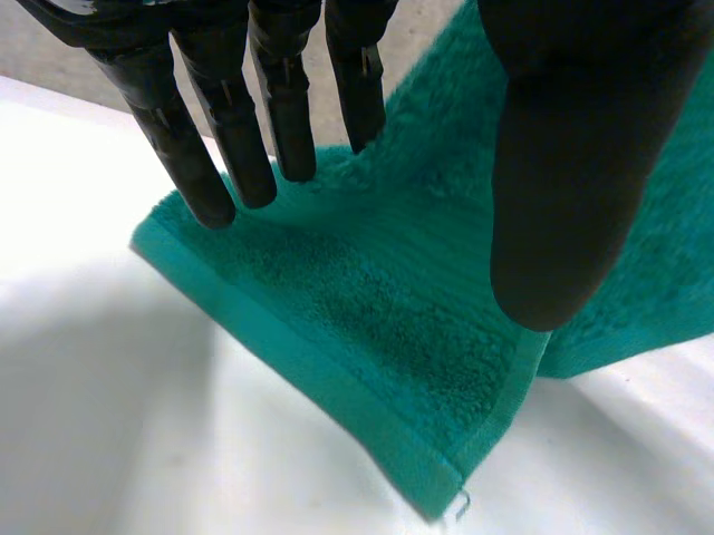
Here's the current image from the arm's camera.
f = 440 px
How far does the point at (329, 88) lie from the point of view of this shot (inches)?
26.0 in.

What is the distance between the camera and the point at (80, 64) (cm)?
56.6 cm.

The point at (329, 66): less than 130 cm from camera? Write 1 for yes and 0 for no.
1

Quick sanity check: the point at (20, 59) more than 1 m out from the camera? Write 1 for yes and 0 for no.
0

